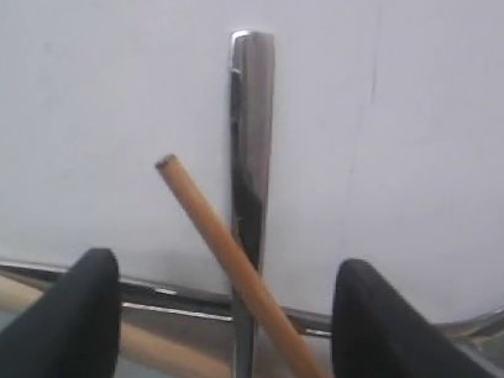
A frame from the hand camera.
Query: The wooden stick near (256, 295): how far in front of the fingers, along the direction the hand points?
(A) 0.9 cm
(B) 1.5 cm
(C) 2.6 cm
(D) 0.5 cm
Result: (C)
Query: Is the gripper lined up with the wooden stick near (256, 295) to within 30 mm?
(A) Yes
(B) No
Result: (A)
